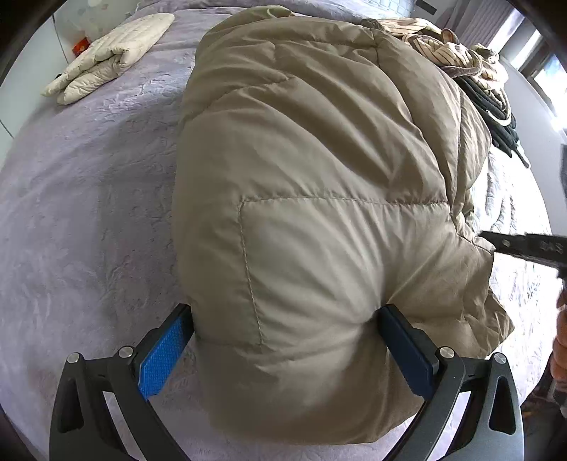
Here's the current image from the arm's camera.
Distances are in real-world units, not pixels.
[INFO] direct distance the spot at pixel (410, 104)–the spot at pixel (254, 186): 109 mm
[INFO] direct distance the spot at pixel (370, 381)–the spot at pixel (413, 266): 67 mm
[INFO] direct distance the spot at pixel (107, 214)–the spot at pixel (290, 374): 244 mm
